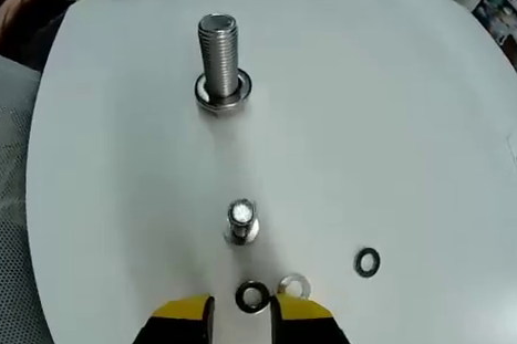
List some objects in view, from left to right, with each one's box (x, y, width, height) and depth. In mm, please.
silver metal bolt: [195, 14, 56, 100]; 130 mm
silver metal washer: [195, 70, 57, 45]; 140 mm
black rubber ring: [235, 281, 35, 33]; 128 mm
silver metal washer: [277, 273, 34, 26]; 133 mm

